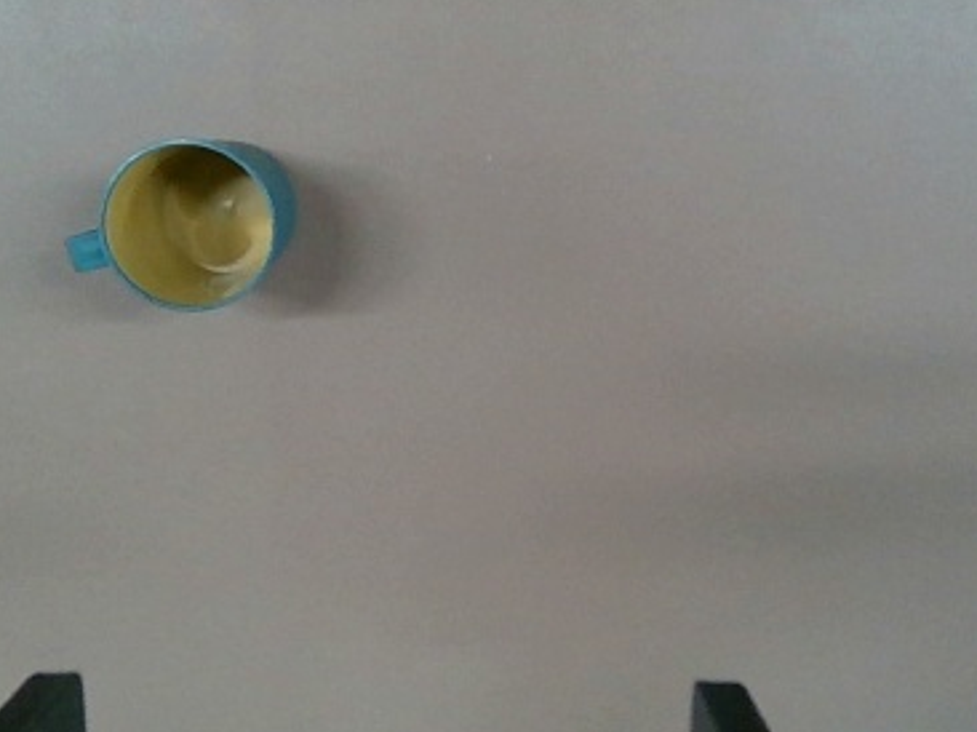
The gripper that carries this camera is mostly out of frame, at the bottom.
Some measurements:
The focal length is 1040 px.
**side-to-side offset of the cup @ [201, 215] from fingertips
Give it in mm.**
Approximately 131 mm left.

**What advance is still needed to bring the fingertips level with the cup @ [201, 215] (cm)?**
41.8 cm forward.

